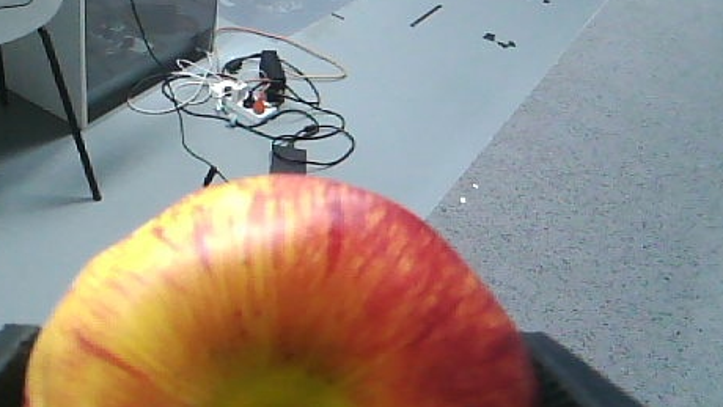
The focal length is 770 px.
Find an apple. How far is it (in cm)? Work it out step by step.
Pixel: (283, 392)
Opposite edges: (27, 384), (535, 384)
Span in pixels = 535 − 27 = 508 px
True span ≈ 6.6 cm
Depth = focal length × true span ÷ span in pixels = 770 × 6.6 ÷ 508 = 10.0 cm
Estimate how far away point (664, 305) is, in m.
0.717
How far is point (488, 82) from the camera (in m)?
2.734
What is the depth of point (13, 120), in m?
2.197
